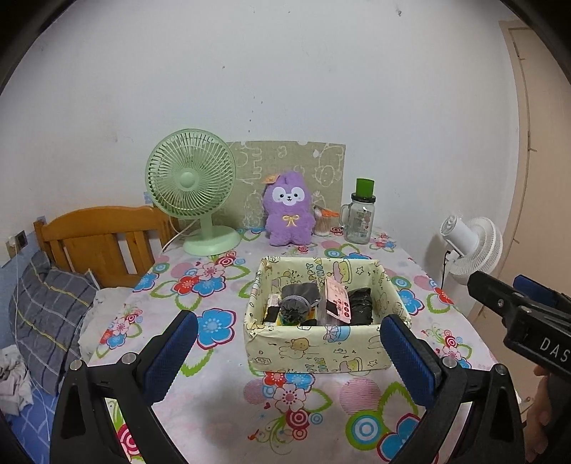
(1) Which way should the gripper drift, right or left, to steer clear of the green fan? Format: JSON
Solution: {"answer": "right"}
(2) Which side of the green fan, right or left in the camera view, faces away from the purple plush toy? Format: JSON
Solution: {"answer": "left"}
(3) Suppose a depth sensor read the grey pouch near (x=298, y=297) as exactly as far away as the purple plush toy, and the reading for the purple plush toy was accurate. Was the reading for the grey pouch too low or too high? Format: JSON
Solution: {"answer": "too high"}
(4) If pixel rows were numbered from the bottom of the photo upward, which of the green fan or the grey pouch would sit on a lower-numbered row? Format: JSON
Solution: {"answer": "the grey pouch"}
